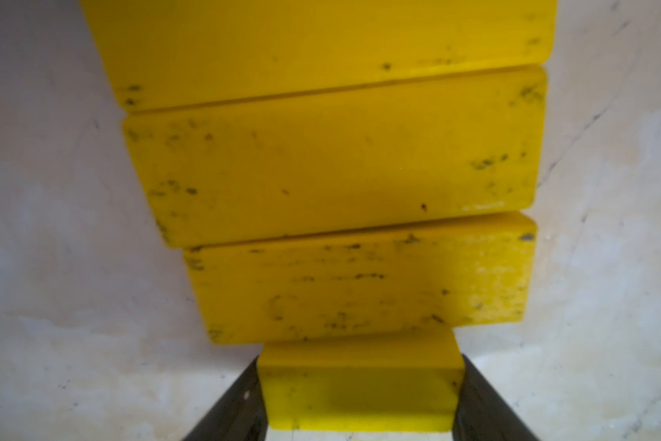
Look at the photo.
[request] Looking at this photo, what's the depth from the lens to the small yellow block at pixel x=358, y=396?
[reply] 82 mm
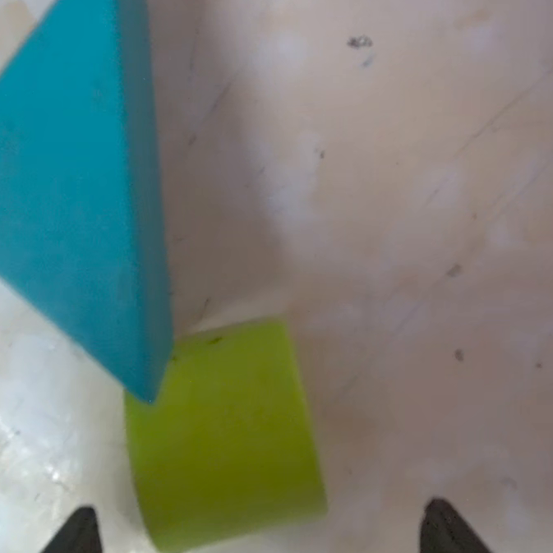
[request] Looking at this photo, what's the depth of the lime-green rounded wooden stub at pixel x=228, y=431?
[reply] 89 mm
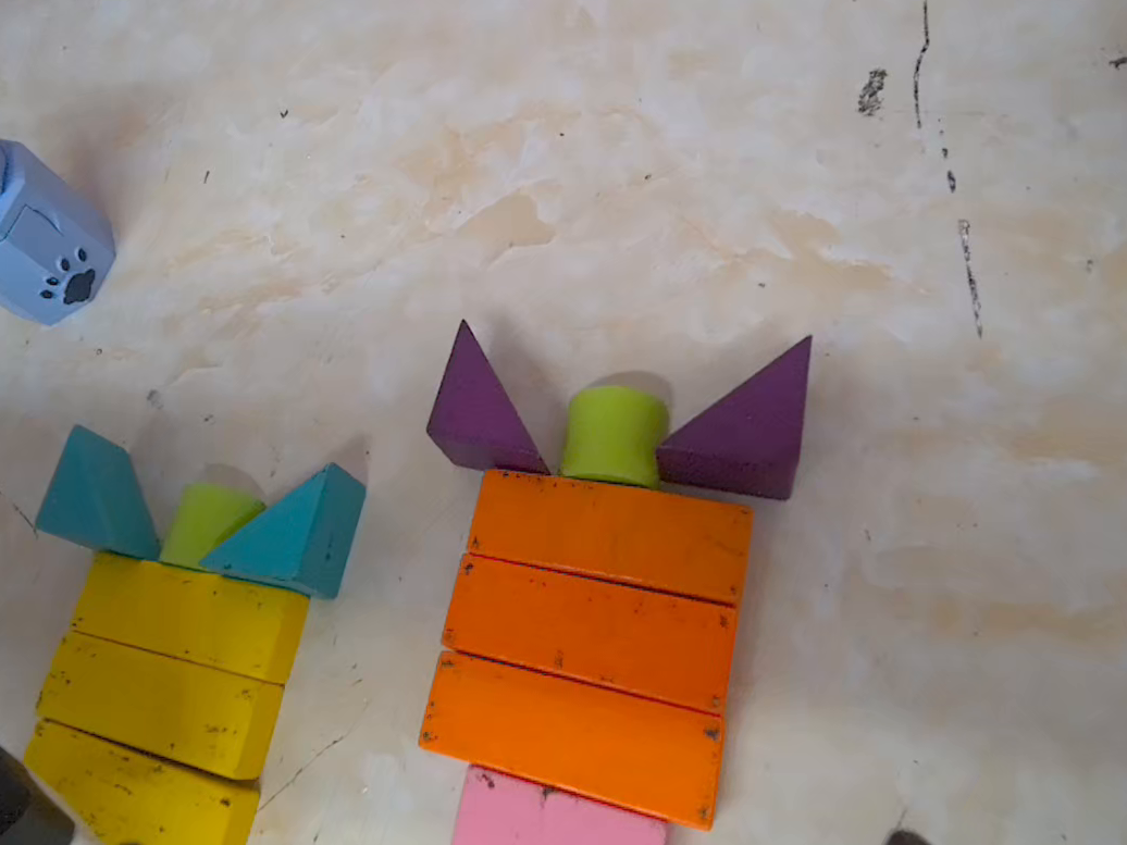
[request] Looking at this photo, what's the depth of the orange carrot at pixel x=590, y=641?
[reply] 224 mm
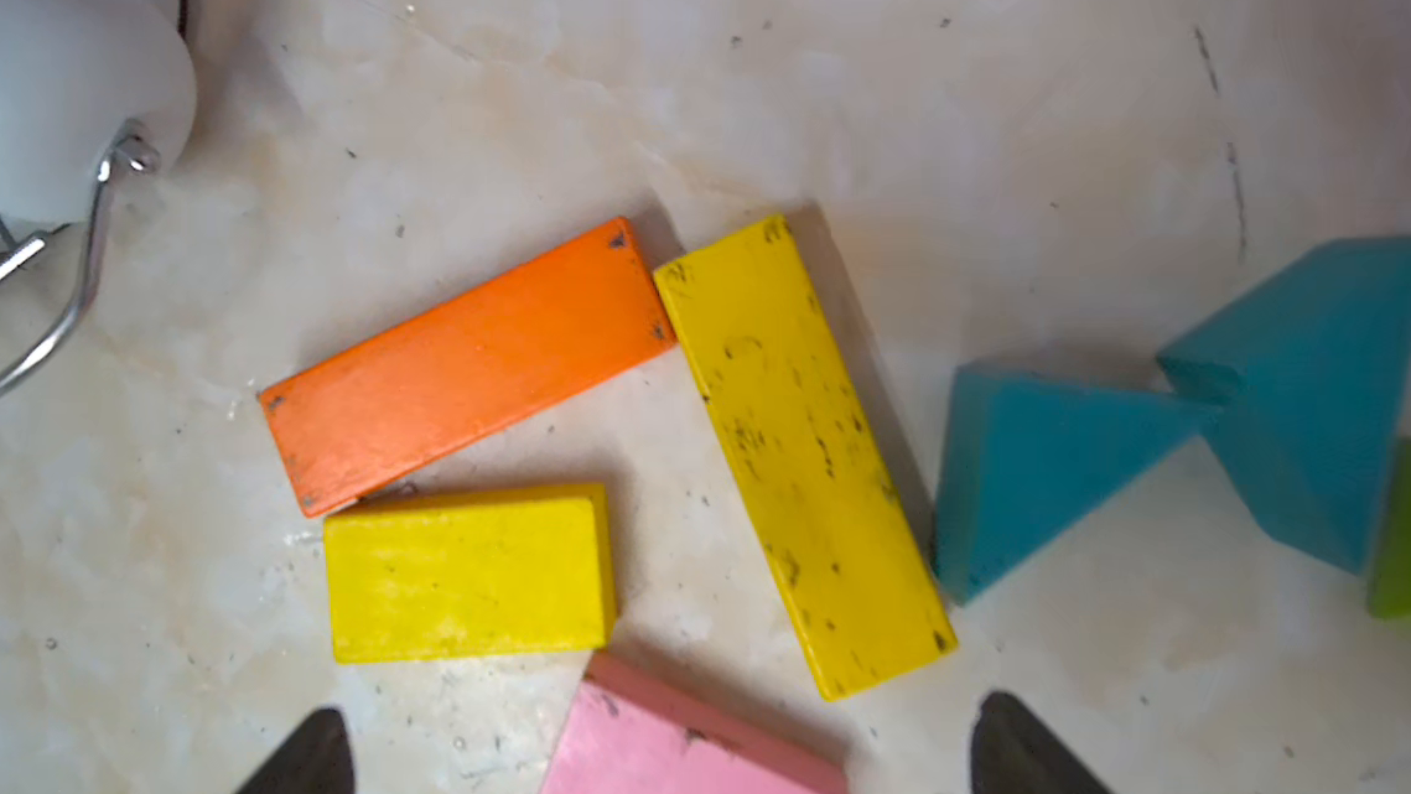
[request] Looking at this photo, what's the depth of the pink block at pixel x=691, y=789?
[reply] 172 mm
